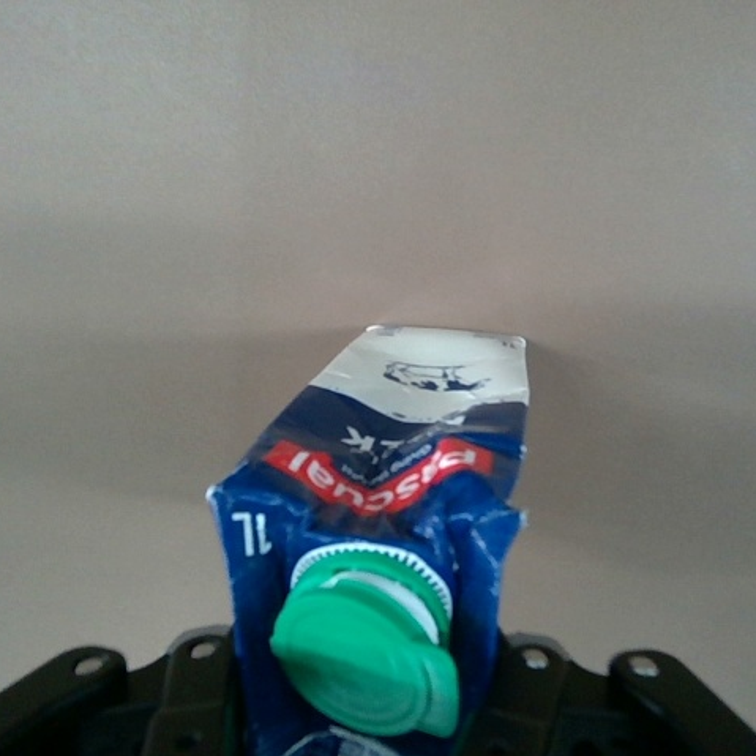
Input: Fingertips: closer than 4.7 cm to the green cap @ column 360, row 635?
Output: No.
